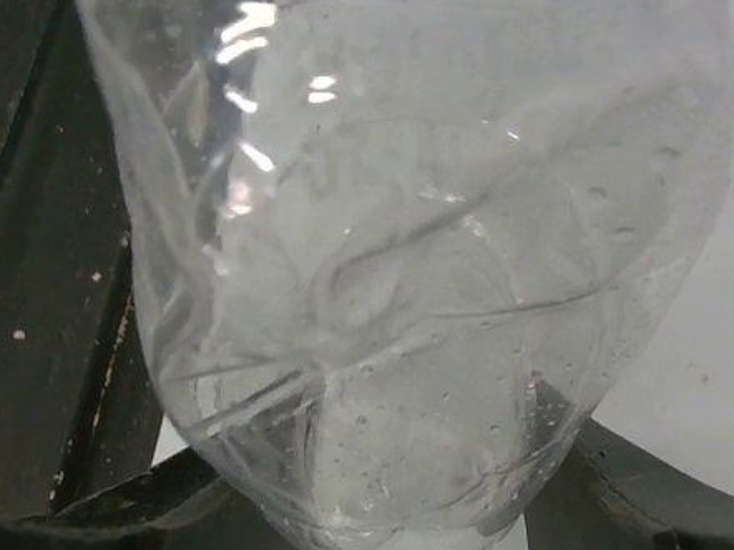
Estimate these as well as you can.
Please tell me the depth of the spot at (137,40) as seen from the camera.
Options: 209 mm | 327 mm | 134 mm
327 mm
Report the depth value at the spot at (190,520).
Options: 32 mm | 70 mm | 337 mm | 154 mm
70 mm
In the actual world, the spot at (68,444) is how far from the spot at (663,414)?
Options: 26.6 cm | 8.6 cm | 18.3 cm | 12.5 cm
26.6 cm
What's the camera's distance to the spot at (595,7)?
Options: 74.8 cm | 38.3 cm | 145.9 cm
38.3 cm
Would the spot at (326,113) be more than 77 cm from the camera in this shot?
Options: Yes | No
No
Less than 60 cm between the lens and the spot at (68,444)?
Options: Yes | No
Yes
